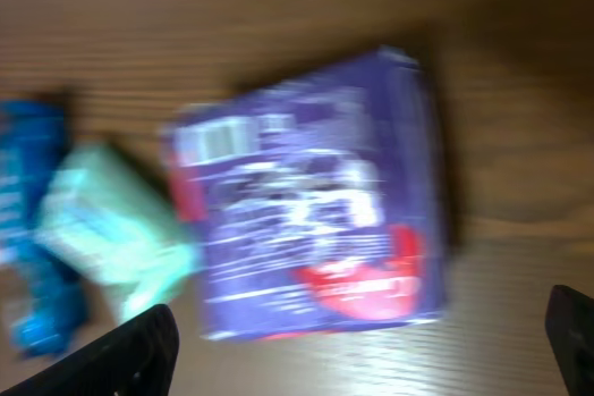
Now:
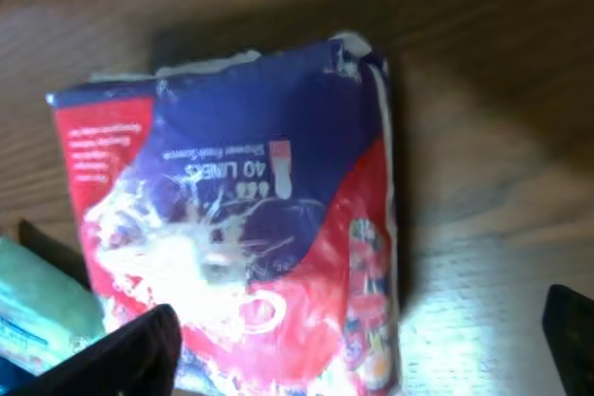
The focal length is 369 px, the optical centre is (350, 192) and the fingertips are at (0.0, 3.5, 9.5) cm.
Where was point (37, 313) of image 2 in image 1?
[116, 213]
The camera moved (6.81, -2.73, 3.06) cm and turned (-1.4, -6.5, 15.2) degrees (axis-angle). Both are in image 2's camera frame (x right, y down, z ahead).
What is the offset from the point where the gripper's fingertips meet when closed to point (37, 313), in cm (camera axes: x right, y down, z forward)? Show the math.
In image 1: (116, 213)
Lens distortion: small
Corrected for the turn = (116, 213) rotated by (1.4, 6.5, -15.2) degrees = (182, 255)
Disparity in x = 182 - 37 = 145 px
Pixels from centre = 182 - 350 = -168 px
Depth = (focal length · move right - pixels from centre · move ahead) / disparity = (369 · 6.81 - (-168) · 3.06) / 145 = (2512.89 - (-514.08)) / 145 = 3026.97 / 145 = 20.9 cm
Right of the camera ≈ -17.9 cm
Down from the camera ≈ 6.9 cm
Offset = (right, down, depth) - fingertips = (-17.9, 6.9, 20.9) - (0.0, 3.5, 9.5) = (-17.9, 3.4, 11.4) cm
Between the fingers? no
